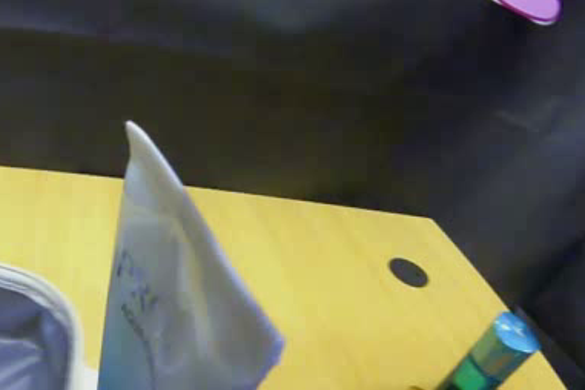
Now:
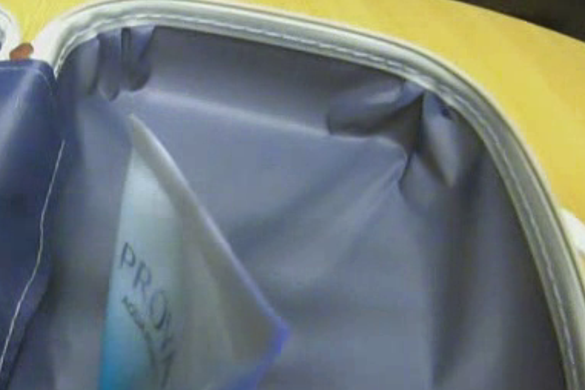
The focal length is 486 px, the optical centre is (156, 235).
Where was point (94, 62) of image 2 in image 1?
out of view
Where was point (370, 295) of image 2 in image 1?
out of view
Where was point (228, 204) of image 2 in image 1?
out of view
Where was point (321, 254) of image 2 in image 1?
out of view
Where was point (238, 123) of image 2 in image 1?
out of view
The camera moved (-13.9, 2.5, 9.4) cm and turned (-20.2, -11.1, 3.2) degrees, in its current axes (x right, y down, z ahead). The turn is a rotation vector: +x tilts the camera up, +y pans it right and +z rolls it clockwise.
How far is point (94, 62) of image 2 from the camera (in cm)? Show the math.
Match in image 1: out of view, so can't triangulate
Depth by eye ≈ 20.3 cm
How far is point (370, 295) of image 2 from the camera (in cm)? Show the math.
Match in image 1: out of view, so can't triangulate
Depth by eye ≈ 19.3 cm
